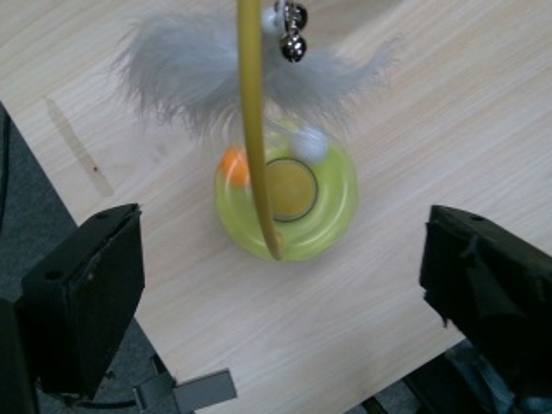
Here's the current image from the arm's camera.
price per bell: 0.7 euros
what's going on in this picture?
a round green toy with colored balls sits on a light wooden table, with a yellow stick, fluffy feathers and little bells hanging above it, and black gripper fingers on either side.

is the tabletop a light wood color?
yes, it's light wood

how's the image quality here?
it's a bit soft and grainy, but bright enough to make things out.

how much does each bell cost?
0.7 euros

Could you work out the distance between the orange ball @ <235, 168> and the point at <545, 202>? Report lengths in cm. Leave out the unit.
23.1

